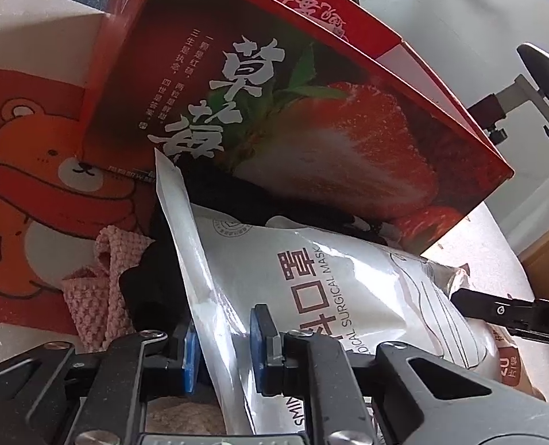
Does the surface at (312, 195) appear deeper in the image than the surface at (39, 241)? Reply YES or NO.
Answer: YES
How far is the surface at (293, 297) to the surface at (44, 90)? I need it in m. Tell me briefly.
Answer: It comes to 0.208 m.
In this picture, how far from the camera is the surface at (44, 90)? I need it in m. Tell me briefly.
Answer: The surface at (44, 90) sits about 0.243 m away.
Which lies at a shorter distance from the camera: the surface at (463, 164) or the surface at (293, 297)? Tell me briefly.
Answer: The surface at (293, 297), it seems.
